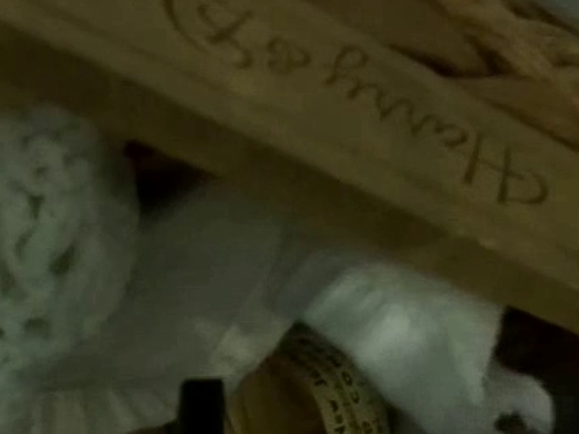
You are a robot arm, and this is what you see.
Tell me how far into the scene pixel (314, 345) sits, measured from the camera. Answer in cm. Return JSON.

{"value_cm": 31.1}

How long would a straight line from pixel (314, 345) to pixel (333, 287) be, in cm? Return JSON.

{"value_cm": 13.1}

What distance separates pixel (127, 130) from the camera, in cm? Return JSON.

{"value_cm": 15.2}

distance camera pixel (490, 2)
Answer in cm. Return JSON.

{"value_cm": 25.4}

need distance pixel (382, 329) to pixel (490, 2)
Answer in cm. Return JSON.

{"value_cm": 10.8}

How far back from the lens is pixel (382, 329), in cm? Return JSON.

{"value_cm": 18.1}

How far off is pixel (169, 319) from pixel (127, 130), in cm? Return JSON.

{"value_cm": 10.2}

